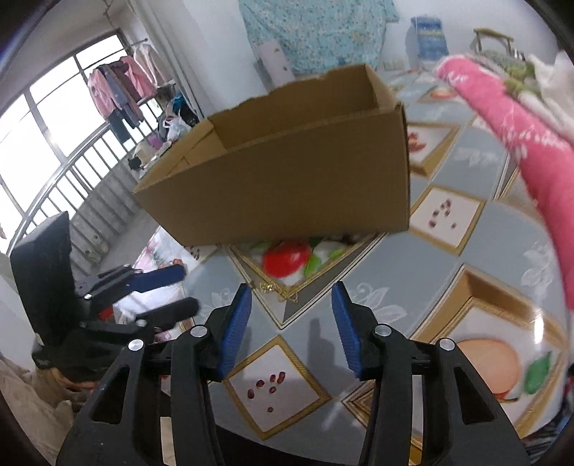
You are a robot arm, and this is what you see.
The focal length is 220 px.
**Question:** Work out how far the blurred gold squiggle at (274, 289) is from the camera's viewpoint. Roughly is fine.
**Answer:** About 192 millimetres

**Question:** How much farther into the scene does the point at (182, 139) lie than the point at (413, 271)? Roughly is fine.
**Answer:** About 145 millimetres

**Question:** i need the depth for the point at (155, 329)
Roughly is fine.
**Answer:** About 124 millimetres

